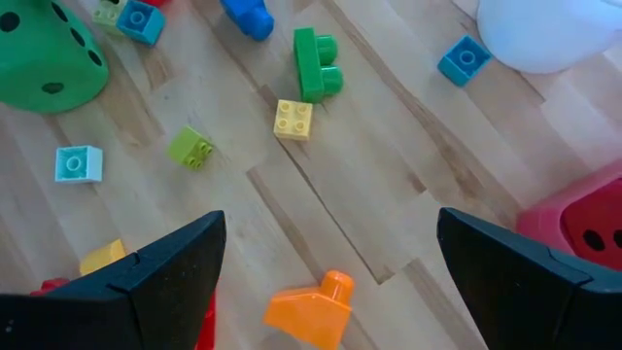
Query: Work out how far the green brick near (x=321, y=77) is from the camera's viewpoint.
Result: 28.5 centimetres
Query: Need to know how long the green brick near (x=321, y=77) is before moving on.
Result: 6.5 centimetres
